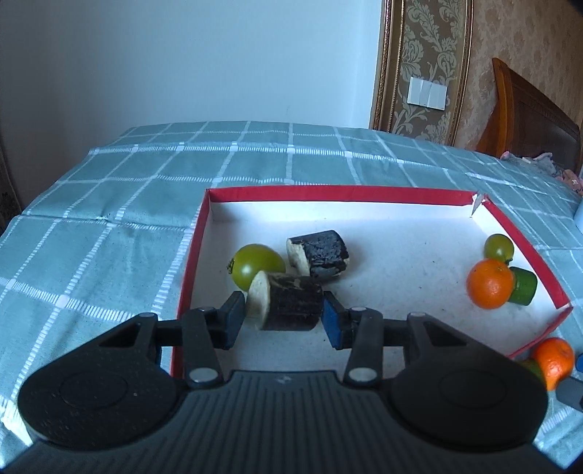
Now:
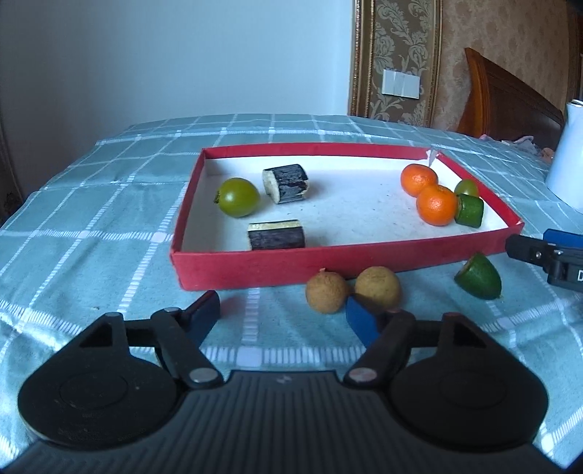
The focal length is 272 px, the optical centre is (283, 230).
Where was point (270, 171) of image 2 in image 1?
[299, 245]
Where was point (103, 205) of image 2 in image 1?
[86, 255]
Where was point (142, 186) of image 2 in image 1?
[133, 230]
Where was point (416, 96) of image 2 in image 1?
[442, 107]
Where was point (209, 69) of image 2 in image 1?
[219, 66]
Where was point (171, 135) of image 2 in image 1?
[173, 148]
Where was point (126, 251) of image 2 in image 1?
hidden
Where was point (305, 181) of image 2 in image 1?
[345, 260]
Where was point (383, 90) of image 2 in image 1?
[409, 99]
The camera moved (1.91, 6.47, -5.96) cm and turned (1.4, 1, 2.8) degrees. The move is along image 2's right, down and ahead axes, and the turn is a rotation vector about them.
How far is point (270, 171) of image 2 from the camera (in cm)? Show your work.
In image 1: (299, 245)
Lens distortion: small
Corrected for the turn = (299, 245) rotated by (-1.4, -1, -2.8) degrees = (295, 251)
Parallax in y = 251 - 171 = 80 px
Pixels from centre = 251 - 230 = 21 px
Depth = (focal length × move down - pixels from centre × move ahead) / parallax = (272 × 6.47 - 21 × (-5.96)) / 80 = (1759.84 - (-125.16)) / 80 = 1885 / 80 = 23.6 cm
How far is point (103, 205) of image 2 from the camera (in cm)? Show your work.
In image 1: (86, 255)
Lens distortion: too large to triangulate
Depth by eye ≈ 25.4 cm
